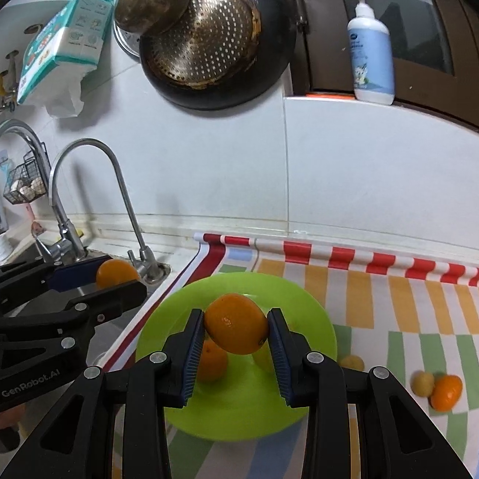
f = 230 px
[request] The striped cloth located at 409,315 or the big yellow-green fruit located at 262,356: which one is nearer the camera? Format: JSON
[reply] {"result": "big yellow-green fruit"}
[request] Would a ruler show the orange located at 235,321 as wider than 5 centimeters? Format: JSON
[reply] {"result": false}
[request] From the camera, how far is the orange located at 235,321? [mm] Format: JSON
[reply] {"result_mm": 106}
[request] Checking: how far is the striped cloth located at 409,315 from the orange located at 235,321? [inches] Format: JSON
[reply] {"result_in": 10.8}
